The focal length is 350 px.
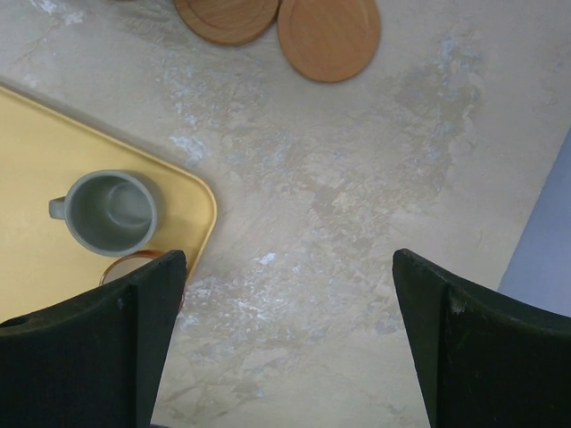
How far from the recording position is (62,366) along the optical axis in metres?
0.07

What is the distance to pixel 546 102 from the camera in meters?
0.34

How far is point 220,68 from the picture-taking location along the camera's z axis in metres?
0.30

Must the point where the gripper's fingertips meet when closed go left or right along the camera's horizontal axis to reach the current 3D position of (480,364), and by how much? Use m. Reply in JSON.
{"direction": "right", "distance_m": 0.046}

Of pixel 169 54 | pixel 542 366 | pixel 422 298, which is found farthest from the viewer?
pixel 169 54

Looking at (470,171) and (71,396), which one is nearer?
(71,396)

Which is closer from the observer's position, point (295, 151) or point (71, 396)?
point (71, 396)

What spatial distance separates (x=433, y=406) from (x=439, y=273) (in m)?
0.04

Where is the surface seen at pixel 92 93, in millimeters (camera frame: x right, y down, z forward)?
(-169, -106, 294)

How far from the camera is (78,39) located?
285 millimetres

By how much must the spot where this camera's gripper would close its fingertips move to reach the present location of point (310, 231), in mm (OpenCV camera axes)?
(20, -4, 189)

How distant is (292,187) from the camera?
32.9cm

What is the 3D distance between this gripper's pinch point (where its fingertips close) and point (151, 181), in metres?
0.20

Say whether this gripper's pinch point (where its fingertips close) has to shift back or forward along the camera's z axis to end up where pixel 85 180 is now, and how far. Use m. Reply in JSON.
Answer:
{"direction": "forward", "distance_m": 0.105}

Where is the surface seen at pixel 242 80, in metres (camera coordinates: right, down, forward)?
(-0.043, -0.121, 0.305)

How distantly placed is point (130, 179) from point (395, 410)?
365 millimetres

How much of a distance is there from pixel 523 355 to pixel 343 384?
0.35 meters

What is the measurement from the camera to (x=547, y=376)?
6.0 cm

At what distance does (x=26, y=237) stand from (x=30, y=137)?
0.09 metres

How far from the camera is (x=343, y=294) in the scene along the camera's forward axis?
356 millimetres

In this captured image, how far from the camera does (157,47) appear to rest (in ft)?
0.96

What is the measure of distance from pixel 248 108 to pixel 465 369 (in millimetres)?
273

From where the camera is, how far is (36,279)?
31.6 centimetres

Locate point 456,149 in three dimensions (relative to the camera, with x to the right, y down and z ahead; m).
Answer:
(0.161, -0.068, 0.339)

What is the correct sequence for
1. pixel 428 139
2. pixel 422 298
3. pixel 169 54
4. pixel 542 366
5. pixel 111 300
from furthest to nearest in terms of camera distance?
pixel 428 139, pixel 169 54, pixel 422 298, pixel 111 300, pixel 542 366

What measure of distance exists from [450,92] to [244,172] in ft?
0.68

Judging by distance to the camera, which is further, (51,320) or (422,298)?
(422,298)
